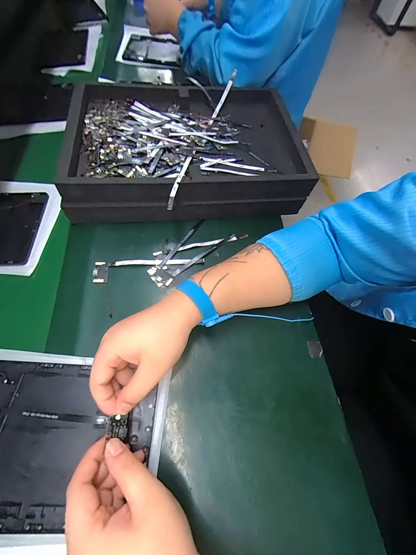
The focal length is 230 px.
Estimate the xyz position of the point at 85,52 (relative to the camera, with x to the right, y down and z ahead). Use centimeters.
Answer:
(-37.4, -68.8, 69.8)

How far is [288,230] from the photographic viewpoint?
0.350m

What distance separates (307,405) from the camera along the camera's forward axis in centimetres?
30.4

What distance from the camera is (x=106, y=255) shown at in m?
0.379

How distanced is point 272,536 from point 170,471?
126 mm

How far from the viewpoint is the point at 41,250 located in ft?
1.236

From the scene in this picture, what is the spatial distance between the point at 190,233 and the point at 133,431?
12.02 inches

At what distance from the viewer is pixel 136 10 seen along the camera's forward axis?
95.9cm

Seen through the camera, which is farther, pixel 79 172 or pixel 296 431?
pixel 79 172

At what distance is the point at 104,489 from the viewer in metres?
0.229

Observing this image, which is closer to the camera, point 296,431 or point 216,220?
point 296,431

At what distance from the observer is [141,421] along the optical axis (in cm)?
28.0

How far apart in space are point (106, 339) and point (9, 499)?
0.616 ft

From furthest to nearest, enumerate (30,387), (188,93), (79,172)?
(188,93) → (79,172) → (30,387)

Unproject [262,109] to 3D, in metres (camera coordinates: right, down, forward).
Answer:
(0.120, -0.372, 0.505)

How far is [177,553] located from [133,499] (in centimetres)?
5.2

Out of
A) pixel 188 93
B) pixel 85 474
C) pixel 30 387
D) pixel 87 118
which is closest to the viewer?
pixel 85 474

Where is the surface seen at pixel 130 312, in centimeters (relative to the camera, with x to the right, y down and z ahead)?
(-11.7, 5.2, 34.2)

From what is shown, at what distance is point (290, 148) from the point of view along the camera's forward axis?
42.7 centimetres

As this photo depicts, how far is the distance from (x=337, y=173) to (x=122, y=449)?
96.74 inches

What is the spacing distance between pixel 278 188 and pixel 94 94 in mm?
438

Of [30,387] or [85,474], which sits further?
[30,387]

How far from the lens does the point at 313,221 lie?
350 millimetres
